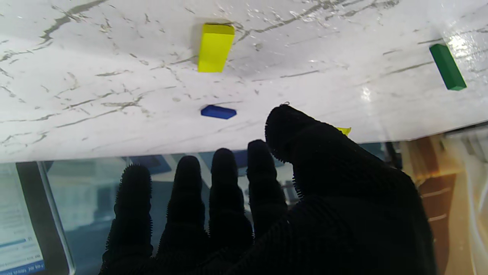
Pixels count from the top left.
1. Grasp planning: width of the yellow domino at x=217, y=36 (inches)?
About 0.8 in, judging by the image.
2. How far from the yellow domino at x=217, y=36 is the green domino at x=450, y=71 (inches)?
Straight line: 7.8 in.
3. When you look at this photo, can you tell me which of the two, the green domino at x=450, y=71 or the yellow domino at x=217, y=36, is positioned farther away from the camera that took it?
Farther: the green domino
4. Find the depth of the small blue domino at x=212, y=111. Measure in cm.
24.0 cm, roughly.
